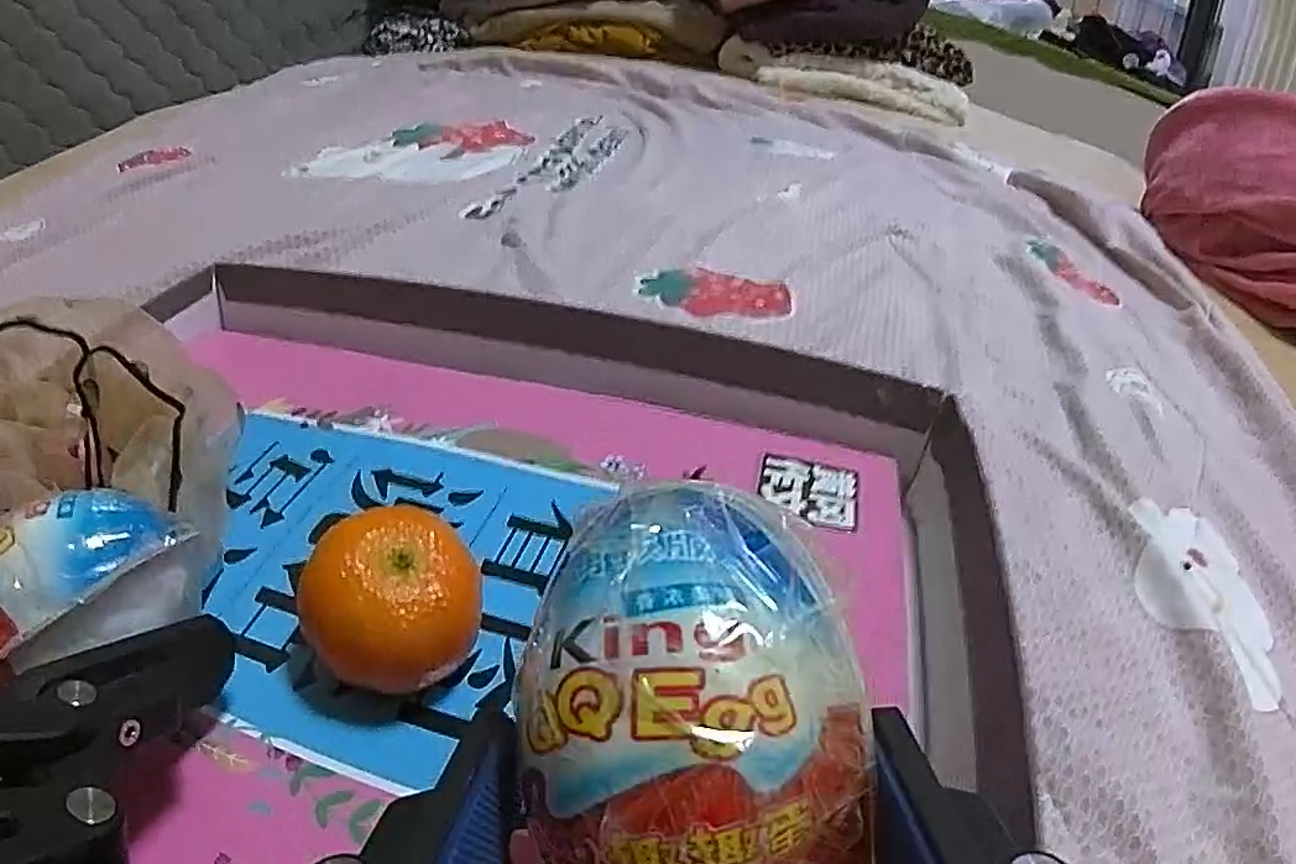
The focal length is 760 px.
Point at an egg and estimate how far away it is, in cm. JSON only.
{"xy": [695, 717], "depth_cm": 8.9}
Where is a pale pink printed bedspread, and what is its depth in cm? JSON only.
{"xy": [1244, 695], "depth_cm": 17.2}
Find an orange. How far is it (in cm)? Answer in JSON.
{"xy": [386, 595], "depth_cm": 13.9}
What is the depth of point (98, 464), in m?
0.163
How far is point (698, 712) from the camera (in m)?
0.089
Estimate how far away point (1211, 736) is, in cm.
16.9
